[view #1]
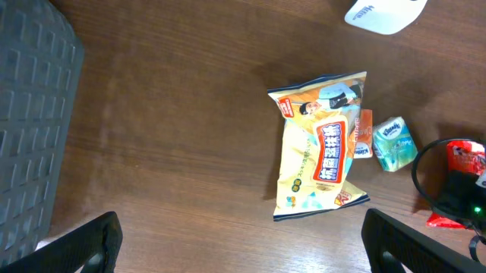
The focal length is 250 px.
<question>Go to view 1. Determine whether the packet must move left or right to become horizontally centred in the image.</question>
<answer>left</answer>
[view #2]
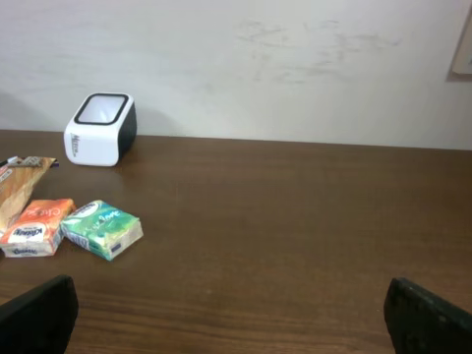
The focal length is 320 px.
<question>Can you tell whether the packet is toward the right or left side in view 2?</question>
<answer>left</answer>
